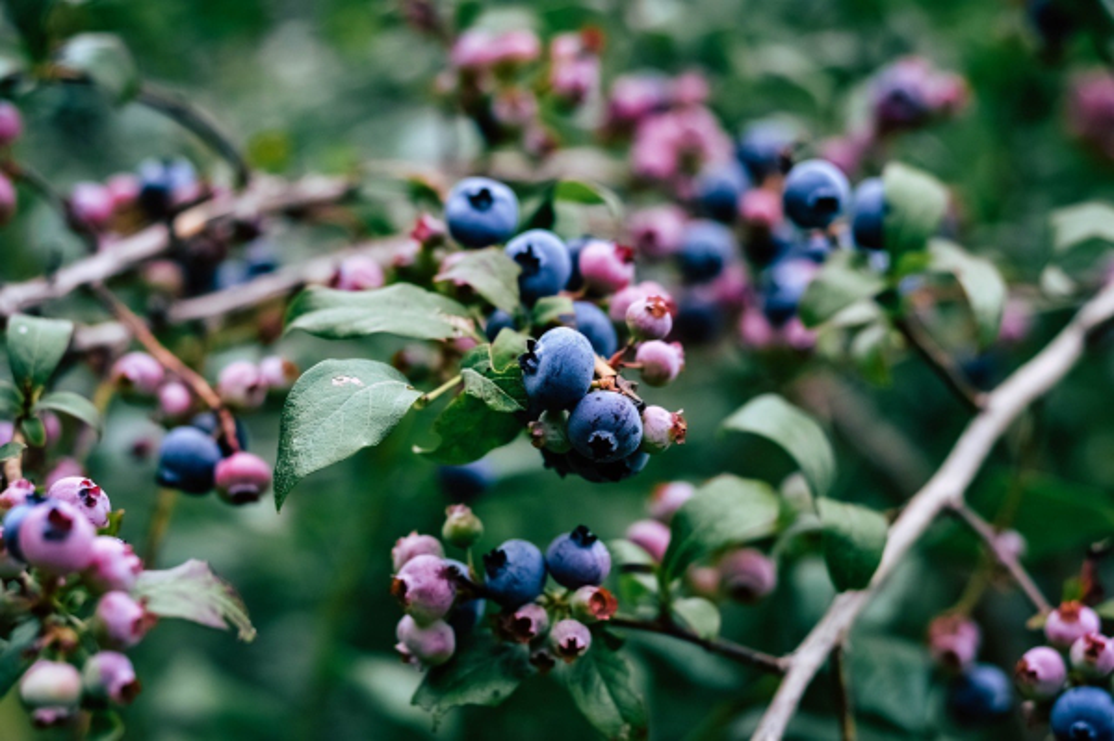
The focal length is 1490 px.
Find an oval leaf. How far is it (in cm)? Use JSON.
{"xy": [336, 416], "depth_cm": 23.3}
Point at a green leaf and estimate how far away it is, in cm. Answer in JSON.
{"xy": [377, 312], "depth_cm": 25.3}
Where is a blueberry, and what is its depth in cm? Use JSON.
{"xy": [557, 368], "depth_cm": 23.3}
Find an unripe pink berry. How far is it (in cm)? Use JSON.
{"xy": [56, 537], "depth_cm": 22.0}
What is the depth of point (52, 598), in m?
0.231
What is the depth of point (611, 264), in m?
0.270
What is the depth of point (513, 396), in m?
0.239
